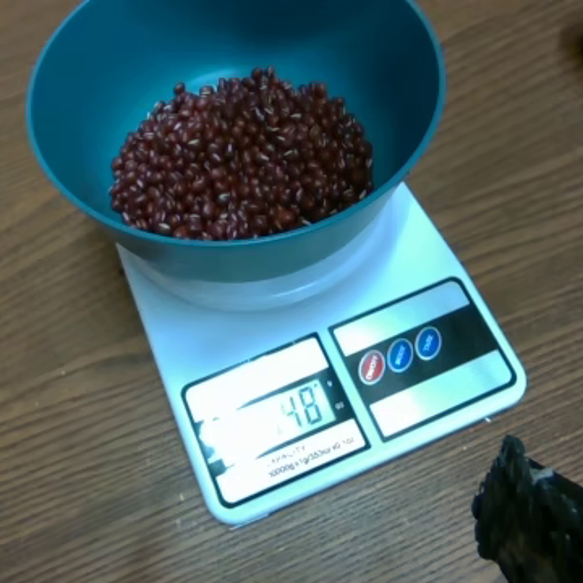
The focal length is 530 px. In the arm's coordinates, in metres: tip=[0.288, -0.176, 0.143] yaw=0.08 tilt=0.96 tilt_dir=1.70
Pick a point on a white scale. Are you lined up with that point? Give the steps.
White scale: pixel (332, 363)
Spot straight below the gripper: (266, 536)
Gap right in the picture ≈ 0.032 m
Gap up in the picture ≈ 0.071 m
Picture right, in the arm's axes = (cos(yaw), sin(yaw)) = (cos(0.08), sin(0.08)) = (0.997, 0.080)
Picture up, in the arm's axes = (-sin(yaw), cos(yaw)) = (-0.080, 0.997)
Move = gap right × picture right + gap up × picture up = 0.032 × (0.997, 0.080) + 0.071 × (-0.080, 0.997) = (0.026, 0.073) m
Goal = tip + move = (0.288, -0.176) + (0.026, 0.073) = (0.314, -0.103) m
Length of the move = √(0.026² + 0.073²) = 0.077 m
Lined up (within 0.02 m)? 0.077 ≥ 0.02, so no
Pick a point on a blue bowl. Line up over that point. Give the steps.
Blue bowl: pixel (131, 46)
Spot straight below the gripper: (266, 536)
Gap right in the picture ≈ -0.061 m
Gap up in the picture ≈ 0.217 m
Picture right, in the arm's axes = (cos(yaw), sin(yaw)) = (cos(0.08), sin(0.08)) = (0.997, 0.080)
Picture up, in the arm's axes = (-sin(yaw), cos(yaw)) = (-0.080, 0.997)
Move = gap right × picture right + gap up × picture up = -0.061 × (0.997, 0.080) + 0.217 × (-0.080, 0.997) = (-0.078, 0.211) m
Goal = tip + move = (0.288, -0.176) + (-0.078, 0.211) = (0.210, 0.035) m
Length of the move = √((-0.078)² + 0.211²) = 0.225 m
Lined up to begin with (within 0.02 m)? 0.225 ≥ 0.02, so no
